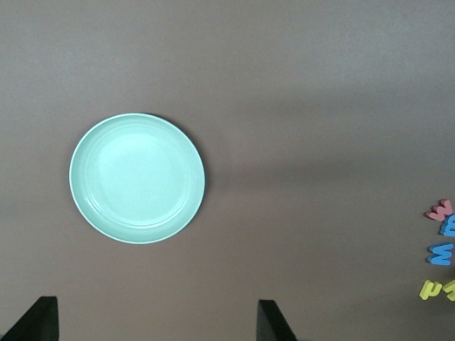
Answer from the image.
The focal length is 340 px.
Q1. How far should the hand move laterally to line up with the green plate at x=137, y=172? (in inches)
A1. left: 2.2

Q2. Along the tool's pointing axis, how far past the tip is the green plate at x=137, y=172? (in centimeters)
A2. 35.7

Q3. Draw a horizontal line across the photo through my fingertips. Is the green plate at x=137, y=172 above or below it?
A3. above

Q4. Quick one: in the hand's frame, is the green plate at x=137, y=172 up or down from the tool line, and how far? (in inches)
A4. up: 2.2

